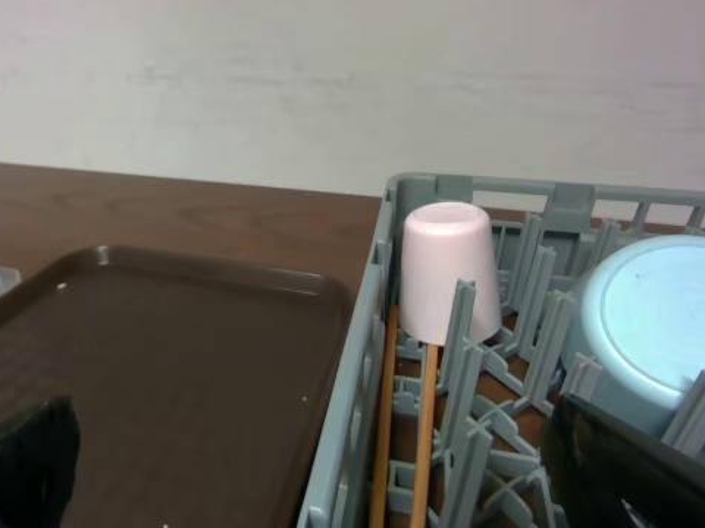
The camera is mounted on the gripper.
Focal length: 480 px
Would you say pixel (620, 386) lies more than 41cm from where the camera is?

no

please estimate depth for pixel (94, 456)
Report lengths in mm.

274mm

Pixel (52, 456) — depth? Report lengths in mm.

80mm

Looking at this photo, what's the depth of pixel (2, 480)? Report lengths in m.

0.067m

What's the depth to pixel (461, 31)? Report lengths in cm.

52.8cm

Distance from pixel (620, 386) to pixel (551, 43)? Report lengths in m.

0.397m

